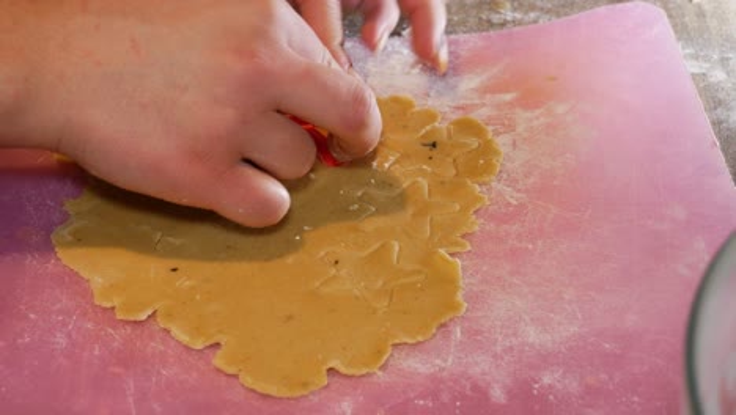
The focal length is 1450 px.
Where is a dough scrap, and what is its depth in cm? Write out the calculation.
Position in the image: (301, 261)
Endpoints: (96, 302), (474, 220)
Size in the image = sqrt((474 - 96)^2 + (302 - 220)^2) = 387 px
Real size: about 22.0 cm
Distance from the camera = focal length * real size / size in the image = 1450 * 22.0 / 387 = 82.4 cm
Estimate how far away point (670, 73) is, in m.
0.955
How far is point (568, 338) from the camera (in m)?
0.788
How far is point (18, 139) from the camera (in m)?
0.837
